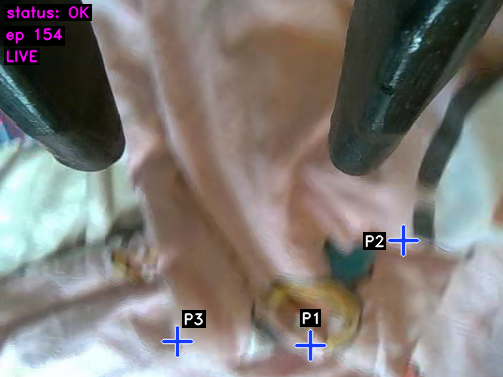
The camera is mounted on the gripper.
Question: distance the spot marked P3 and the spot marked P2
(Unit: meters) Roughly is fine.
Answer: 0.22

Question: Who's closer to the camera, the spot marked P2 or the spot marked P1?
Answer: spot marked P2

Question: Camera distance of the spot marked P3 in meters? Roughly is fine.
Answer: 0.34

